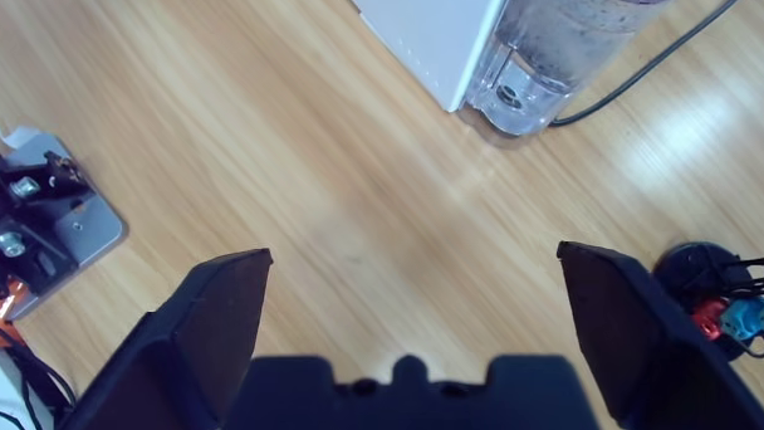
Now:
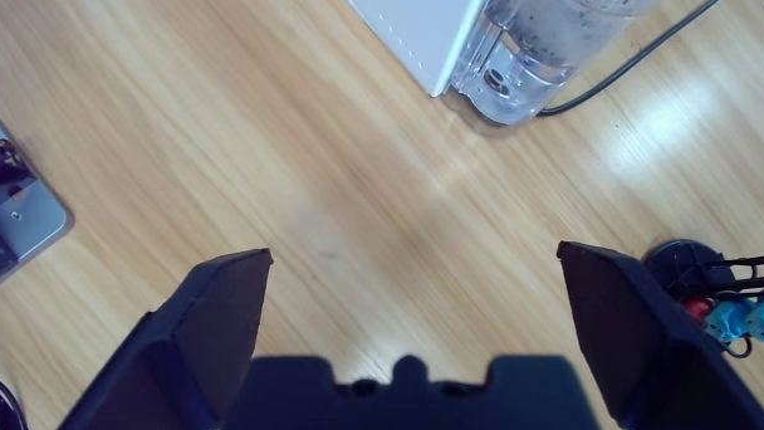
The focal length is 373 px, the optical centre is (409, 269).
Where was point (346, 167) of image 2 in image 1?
[369, 179]
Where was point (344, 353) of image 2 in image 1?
[369, 354]
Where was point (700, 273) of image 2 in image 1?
[716, 274]
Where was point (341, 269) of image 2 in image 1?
[365, 273]
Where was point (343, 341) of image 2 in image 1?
[369, 342]
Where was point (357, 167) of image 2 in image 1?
[380, 179]
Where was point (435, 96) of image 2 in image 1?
[451, 111]
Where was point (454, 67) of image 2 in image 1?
[468, 84]
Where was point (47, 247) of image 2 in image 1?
[104, 254]
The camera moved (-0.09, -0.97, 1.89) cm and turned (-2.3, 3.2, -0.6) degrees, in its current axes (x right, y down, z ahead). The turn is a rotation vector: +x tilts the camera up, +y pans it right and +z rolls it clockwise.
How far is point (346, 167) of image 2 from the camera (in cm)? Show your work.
Same point in image 1: (369, 179)
Lens distortion: small
Without the rotation = (369, 179) rotated by (2.3, -3.2, 0.6) degrees = (348, 162)
Parallax in y = 162 - 167 = -5 px, too small to triangulate
Depth by eye ≈ 29.8 cm
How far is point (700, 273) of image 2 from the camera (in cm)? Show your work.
Same point in image 1: (716, 274)
Lens distortion: small
Without the rotation = (716, 274) rotated by (2.3, -3.2, 0.6) degrees = (683, 262)
Parallax in x = 683 - 700 = -17 px
Pixels from centre = 683 - 409 = 274 px
Depth = (focal length × move right - pixels from centre × move ahead) / parallax = (373 × (-0.09) - 274 × 1.89) / (-17) = (-33.57 - 517.86) / (-17) = -551.43 / (-17) = 32.4 cm
